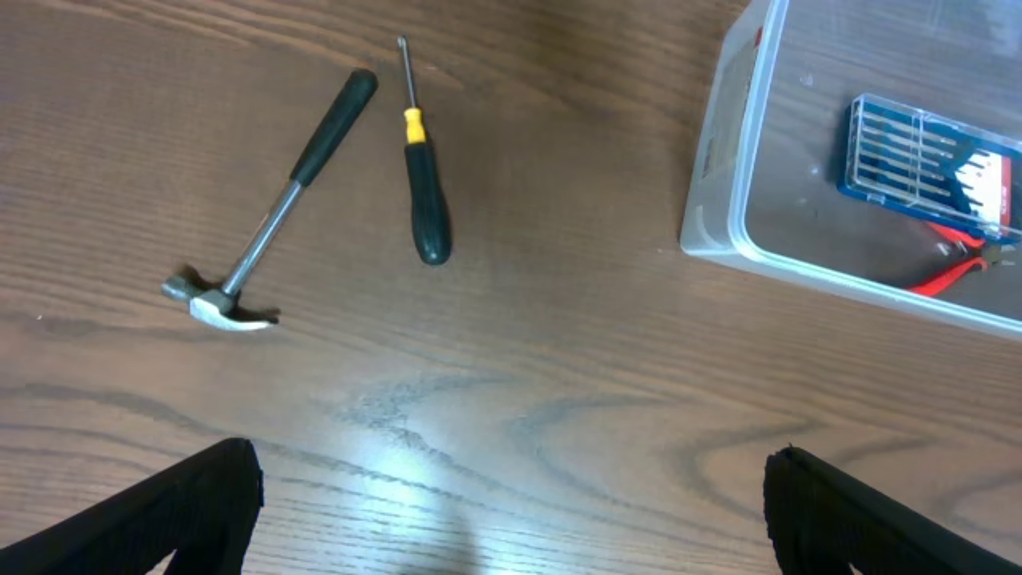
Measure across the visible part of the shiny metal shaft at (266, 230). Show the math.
Actual size ≈ 8.2 cm
Opposite edges: (226, 294), (298, 183)
Size in pixels = sqrt((298 - 226)^2 + (294 - 183)^2) = 132 px
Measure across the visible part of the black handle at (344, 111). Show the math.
Actual size ≈ 8.3 cm
Opposite edges: (299, 183), (369, 72)
Size in pixels = sqrt((369 - 299)^2 + (183 - 72)^2) = 131 px
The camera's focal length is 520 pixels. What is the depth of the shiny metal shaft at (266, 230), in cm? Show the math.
Distance = focal length * actual size / size in pixels = 520 * 8.2 / 132 = 32.3 cm
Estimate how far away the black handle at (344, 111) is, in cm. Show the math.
Distance = focal length * actual size / size in pixels = 520 * 8.3 / 131 = 32.9 cm
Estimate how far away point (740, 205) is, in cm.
25.4
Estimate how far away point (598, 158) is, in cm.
34.8
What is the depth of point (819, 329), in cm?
36.0
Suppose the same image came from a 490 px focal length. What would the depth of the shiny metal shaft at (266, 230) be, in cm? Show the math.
Distance = focal length * actual size / size in pixels = 490 * 8.2 / 132 = 30.4 cm
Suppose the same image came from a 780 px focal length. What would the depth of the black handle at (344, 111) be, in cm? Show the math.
Distance = focal length * actual size / size in pixels = 780 * 8.3 / 131 = 49.4 cm
